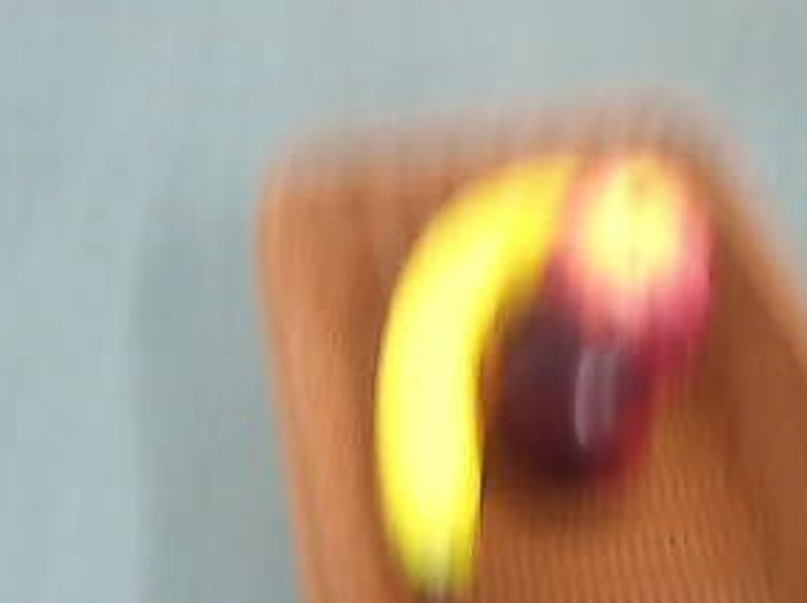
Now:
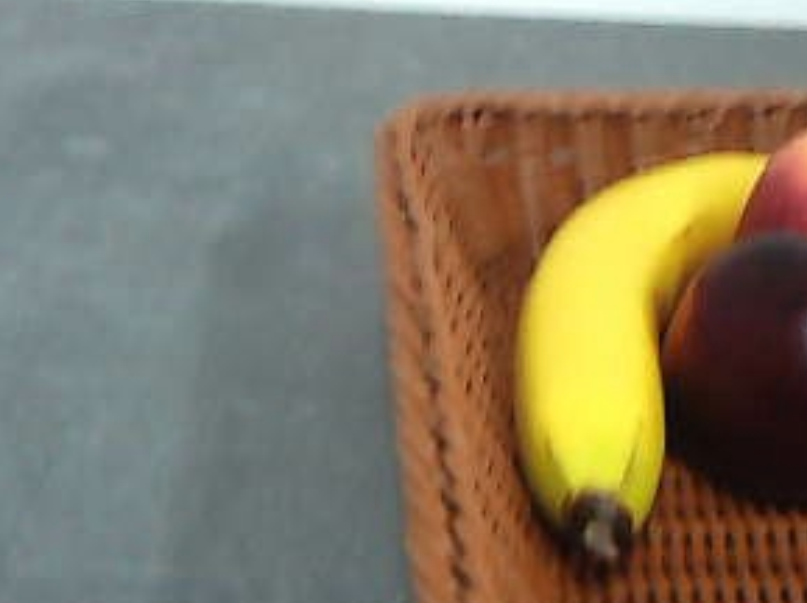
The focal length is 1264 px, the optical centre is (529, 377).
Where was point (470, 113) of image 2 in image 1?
[325, 188]
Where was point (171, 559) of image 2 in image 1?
out of view
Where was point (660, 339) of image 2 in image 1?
[477, 403]
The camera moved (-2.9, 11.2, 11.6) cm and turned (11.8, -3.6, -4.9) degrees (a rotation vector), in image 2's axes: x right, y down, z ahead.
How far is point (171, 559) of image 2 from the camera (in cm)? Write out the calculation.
Match in image 1: out of view, so can't triangulate
Depth by eye ≈ 30.4 cm
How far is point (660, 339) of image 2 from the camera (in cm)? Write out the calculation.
Match in image 1: (477, 403)
Lens distortion: small
Without the rotation = (477, 403) rotated by (-11.8, 3.6, 4.9) degrees = (543, 667)
Disparity in y = 667 - 339 = 328 px
Pixels from centre = 667 - 377 = 290 px
Depth = (focal length · move down - pixels from centre · move ahead) / disparity = (1264 · 11.2 - 290 · 11.6) / 328 = (14156.8 - 3364) / 328 = 10792.8 / 328 = 32.9 cm
